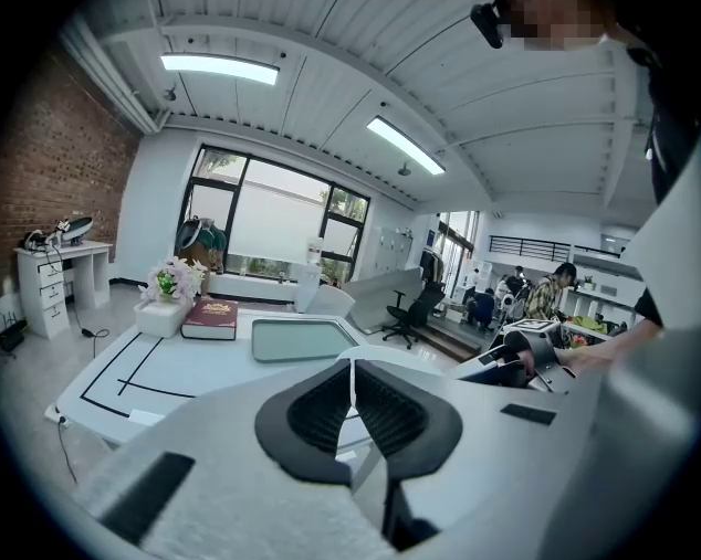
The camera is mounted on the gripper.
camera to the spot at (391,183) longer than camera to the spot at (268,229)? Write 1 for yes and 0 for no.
1
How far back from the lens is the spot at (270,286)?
2.80 m
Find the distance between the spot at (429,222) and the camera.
4.35 m
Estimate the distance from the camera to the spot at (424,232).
4.28 m
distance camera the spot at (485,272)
4.97 m
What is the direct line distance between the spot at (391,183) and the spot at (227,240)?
3.52 m
